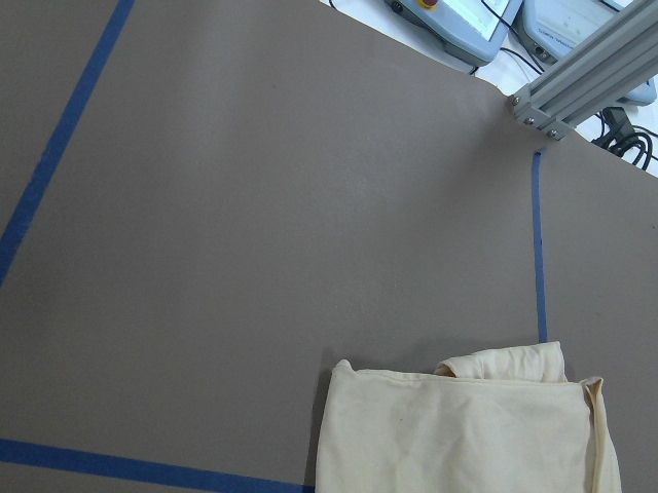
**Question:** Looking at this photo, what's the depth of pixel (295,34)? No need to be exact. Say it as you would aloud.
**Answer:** Forty-one centimetres

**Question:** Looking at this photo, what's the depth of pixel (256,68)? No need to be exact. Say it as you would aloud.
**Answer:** Thirty-eight centimetres

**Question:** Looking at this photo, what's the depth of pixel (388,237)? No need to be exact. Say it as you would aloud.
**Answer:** Thirty-eight centimetres

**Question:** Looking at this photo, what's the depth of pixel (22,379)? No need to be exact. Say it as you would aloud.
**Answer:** Twenty-five centimetres

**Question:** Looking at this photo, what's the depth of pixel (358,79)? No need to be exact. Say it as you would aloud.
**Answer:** Forty-three centimetres

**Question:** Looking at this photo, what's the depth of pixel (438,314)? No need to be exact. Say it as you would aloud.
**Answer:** Thirty-seven centimetres

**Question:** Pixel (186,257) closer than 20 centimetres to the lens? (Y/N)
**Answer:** N

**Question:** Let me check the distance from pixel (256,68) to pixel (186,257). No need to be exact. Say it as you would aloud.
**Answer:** Seventeen centimetres

